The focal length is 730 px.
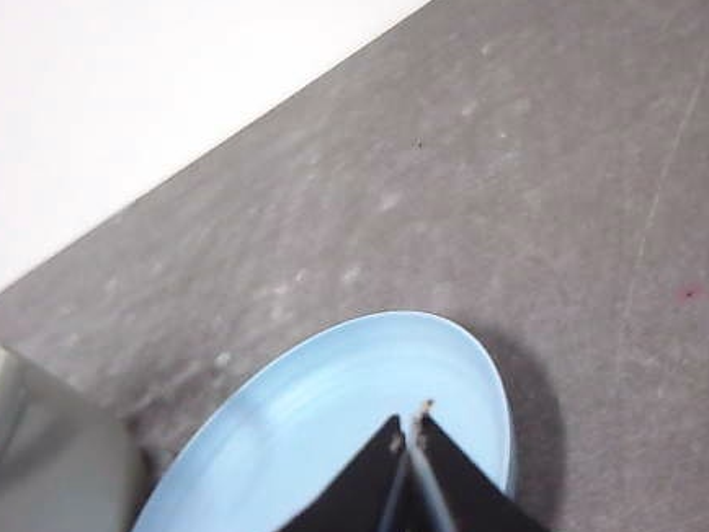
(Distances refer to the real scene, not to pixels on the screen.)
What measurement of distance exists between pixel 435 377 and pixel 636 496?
108 mm

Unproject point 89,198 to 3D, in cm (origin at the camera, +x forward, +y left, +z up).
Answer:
(93.1, 32.2, 8.2)

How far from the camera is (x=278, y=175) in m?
0.653

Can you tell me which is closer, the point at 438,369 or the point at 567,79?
the point at 438,369

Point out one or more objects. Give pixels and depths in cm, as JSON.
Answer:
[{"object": "blue plate", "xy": [299, 456], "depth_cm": 34.6}]

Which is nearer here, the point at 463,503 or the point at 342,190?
the point at 463,503

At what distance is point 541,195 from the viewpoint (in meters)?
0.371

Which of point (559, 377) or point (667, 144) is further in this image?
point (667, 144)

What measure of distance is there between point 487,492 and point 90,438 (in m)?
0.305

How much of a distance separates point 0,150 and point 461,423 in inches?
30.96

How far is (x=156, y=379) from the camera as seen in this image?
1.681 feet

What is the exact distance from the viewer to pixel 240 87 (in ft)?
2.679

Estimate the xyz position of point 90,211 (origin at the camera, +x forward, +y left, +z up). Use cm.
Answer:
(94.2, 32.4, 6.7)

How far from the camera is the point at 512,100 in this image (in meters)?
0.466

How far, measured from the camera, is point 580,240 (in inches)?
12.83

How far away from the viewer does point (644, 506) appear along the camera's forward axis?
0.220 metres

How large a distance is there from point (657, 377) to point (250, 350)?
26.8 cm

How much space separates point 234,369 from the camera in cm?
45.1
